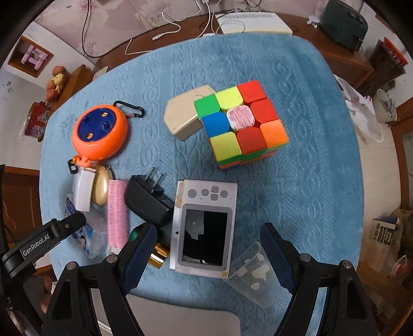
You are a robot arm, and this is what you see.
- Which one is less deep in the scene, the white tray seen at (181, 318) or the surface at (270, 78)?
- The white tray seen at (181, 318).
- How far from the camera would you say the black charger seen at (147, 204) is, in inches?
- 5.8in.
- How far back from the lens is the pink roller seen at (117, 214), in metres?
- 0.158m.
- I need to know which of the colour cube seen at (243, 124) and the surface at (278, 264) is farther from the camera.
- The colour cube seen at (243, 124).
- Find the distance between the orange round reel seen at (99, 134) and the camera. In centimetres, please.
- 14.2cm.
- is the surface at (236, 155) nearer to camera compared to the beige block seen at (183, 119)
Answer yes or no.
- Yes.
